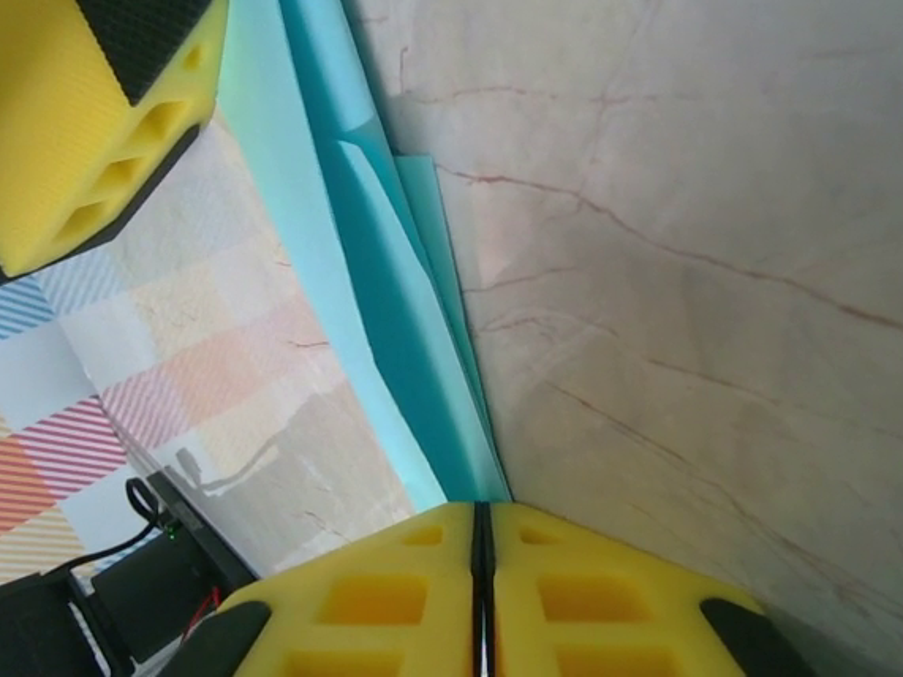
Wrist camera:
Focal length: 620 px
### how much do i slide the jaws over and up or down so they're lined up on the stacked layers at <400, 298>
left by 0.4 in, then up by 1.5 in

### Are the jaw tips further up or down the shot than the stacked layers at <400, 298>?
down

